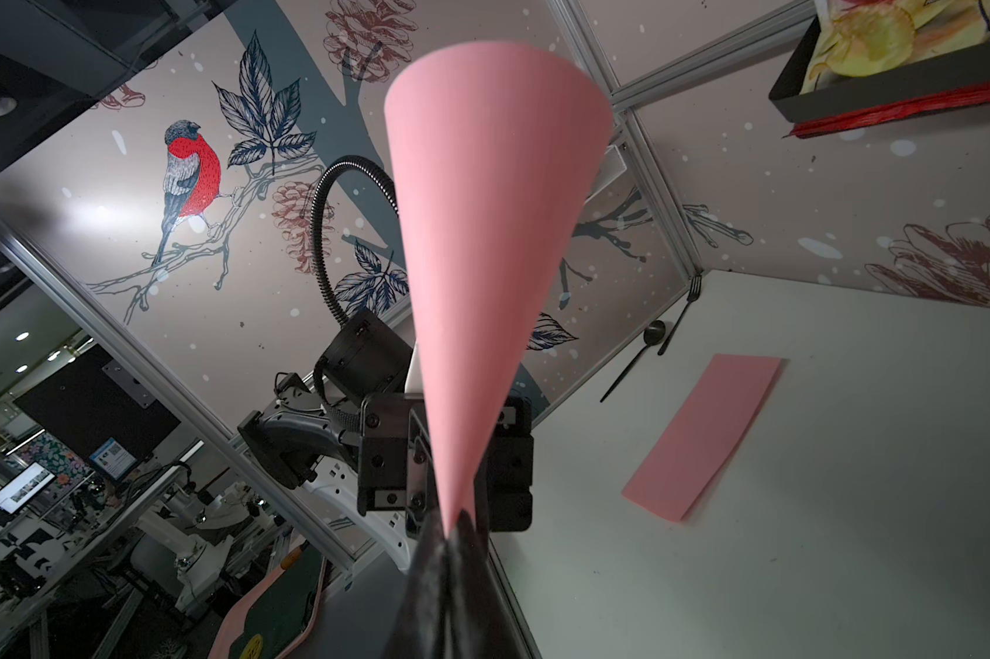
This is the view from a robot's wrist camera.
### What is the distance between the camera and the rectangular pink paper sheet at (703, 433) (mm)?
601mm.

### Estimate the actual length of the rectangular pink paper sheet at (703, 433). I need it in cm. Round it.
30cm.

